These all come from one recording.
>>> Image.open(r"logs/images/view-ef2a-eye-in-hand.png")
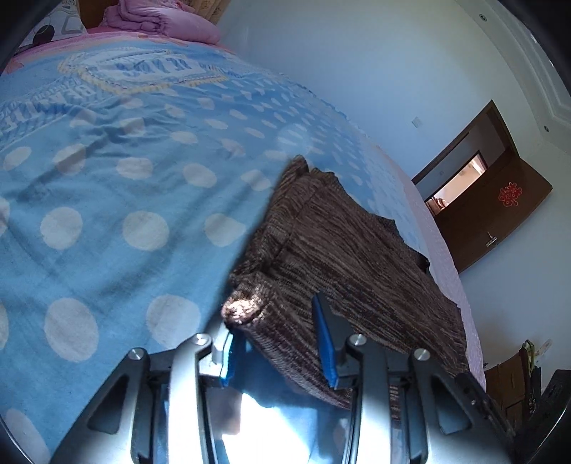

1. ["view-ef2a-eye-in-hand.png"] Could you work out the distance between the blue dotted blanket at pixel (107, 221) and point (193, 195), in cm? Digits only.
6.6
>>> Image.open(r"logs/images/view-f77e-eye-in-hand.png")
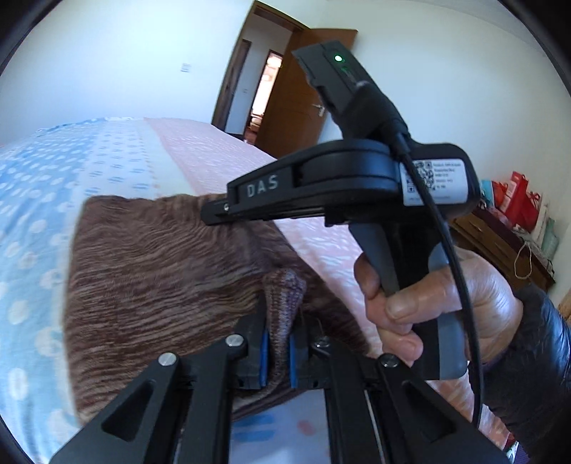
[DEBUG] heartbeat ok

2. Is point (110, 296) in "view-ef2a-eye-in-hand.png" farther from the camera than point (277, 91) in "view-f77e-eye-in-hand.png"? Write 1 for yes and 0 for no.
0
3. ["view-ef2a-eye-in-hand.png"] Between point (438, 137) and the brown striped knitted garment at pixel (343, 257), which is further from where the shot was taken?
point (438, 137)
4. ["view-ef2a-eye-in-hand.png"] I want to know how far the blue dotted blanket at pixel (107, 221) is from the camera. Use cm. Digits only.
9.6
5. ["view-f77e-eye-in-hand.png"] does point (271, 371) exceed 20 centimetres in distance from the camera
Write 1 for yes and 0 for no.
0
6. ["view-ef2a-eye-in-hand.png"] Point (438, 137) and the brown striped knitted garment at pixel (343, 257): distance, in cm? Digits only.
239.8
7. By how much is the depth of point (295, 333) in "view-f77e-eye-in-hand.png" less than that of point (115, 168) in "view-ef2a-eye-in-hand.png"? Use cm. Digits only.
2.6
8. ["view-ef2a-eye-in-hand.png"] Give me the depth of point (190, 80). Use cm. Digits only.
26.5
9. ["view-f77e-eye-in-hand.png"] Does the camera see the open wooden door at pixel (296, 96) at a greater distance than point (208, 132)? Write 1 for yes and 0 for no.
1
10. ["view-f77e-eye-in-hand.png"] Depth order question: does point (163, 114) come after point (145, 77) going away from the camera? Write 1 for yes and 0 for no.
1
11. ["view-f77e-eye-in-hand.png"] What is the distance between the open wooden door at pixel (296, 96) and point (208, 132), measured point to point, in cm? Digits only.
180.8
